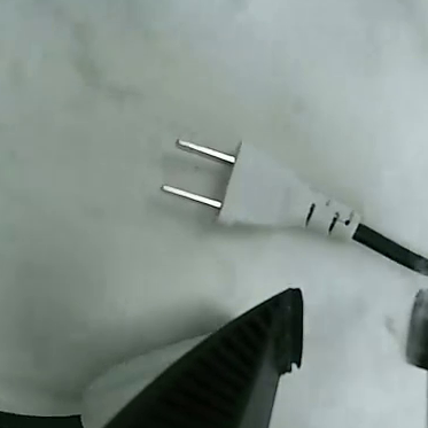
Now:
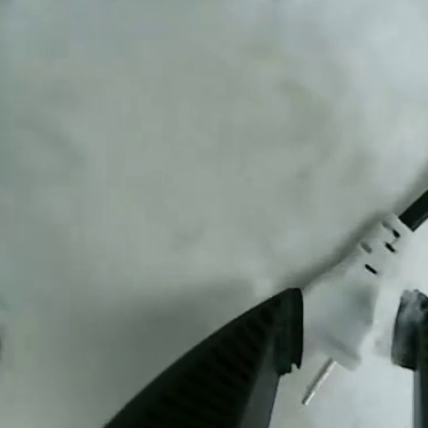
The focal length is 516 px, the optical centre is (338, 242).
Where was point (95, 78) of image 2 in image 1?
out of view
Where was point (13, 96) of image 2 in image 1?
out of view
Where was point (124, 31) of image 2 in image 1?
out of view
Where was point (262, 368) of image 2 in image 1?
on the gripper
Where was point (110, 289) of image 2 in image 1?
out of view
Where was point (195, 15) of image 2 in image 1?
out of view
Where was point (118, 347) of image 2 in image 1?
out of view
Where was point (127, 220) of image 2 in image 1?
out of view
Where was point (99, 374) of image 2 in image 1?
out of view
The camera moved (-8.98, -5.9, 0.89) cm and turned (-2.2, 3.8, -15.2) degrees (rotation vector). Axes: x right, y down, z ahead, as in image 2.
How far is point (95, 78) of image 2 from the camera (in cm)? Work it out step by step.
Match in image 1: out of view, so can't triangulate
Depth by eye ~ 12.9 cm
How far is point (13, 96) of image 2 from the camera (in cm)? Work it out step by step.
Match in image 1: out of view, so can't triangulate
Depth by eye ~ 13.2 cm
